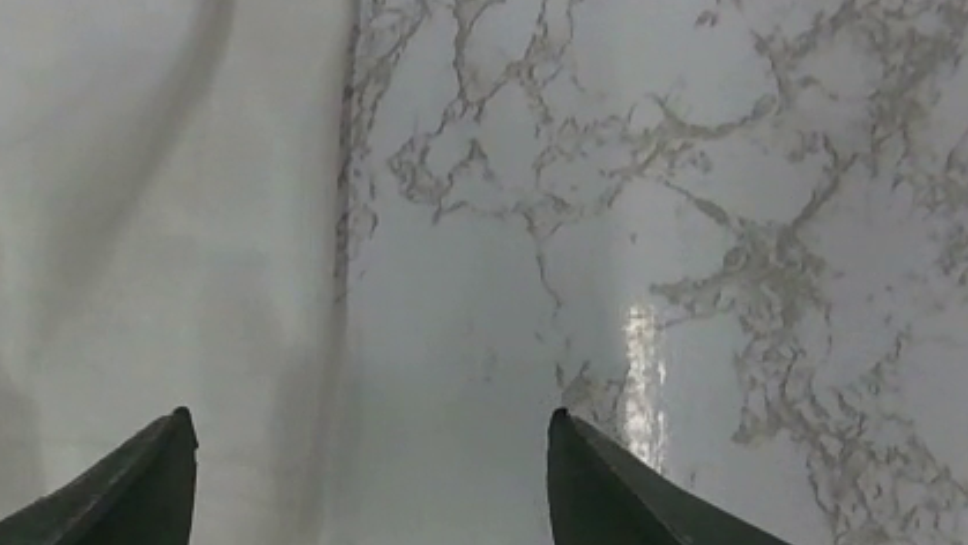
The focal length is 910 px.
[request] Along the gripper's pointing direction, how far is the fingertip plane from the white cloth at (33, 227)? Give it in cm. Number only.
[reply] 6.4
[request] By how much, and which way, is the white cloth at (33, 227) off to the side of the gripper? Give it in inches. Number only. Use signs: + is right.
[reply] -3.0
